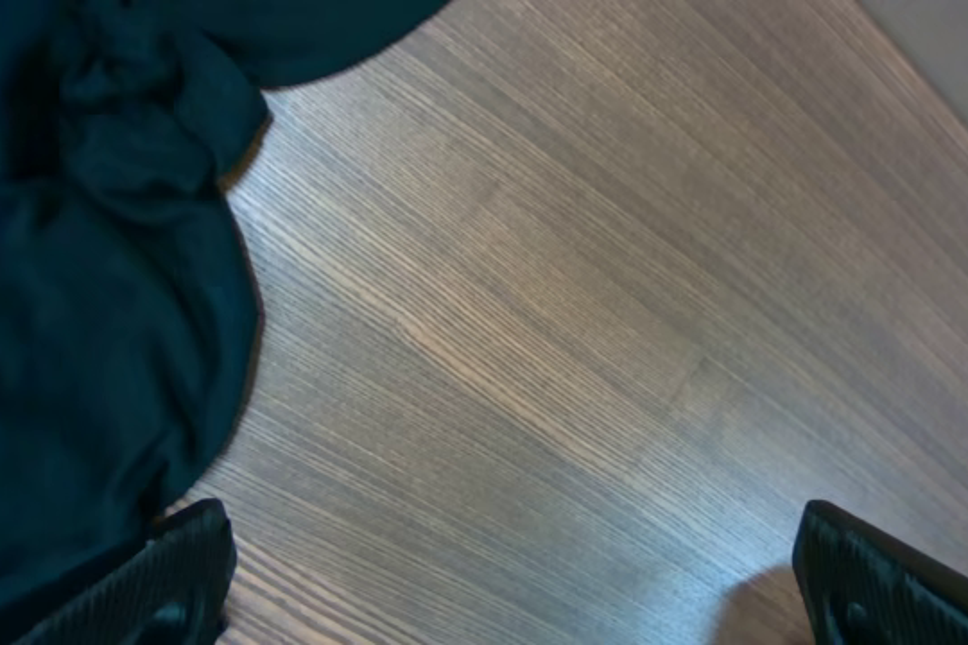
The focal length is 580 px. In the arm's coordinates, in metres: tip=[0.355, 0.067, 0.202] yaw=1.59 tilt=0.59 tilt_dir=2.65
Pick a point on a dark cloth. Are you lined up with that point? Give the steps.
Dark cloth: pixel (106, 108)
Spot straight below the gripper: (385, 408)
Offset right in the image: about -0.123 m
Offset up in the image: about 0.130 m
Image right, in the arm's axes = (cos(yaw), sin(yaw)) = (cos(1.59), sin(1.59)) = (-0.019, 1.000)
Image up, in the arm's axes = (-sin(yaw), cos(yaw)) = (-1.000, -0.019)
Move = offset right * image right + offset up * image up = -0.123 * (-0.019, 1.000) + 0.130 * (-1.000, -0.019) = (-0.128, -0.125) m
Target = tip + move = (0.355, 0.067) + (-0.128, -0.125) = (0.227, -0.058) m
Length of the move = sqrt((-0.128)^2 + (-0.125)^2) = 0.179 m
Lined up (within 0.02 m)? 0.179 >= 0.02, so no
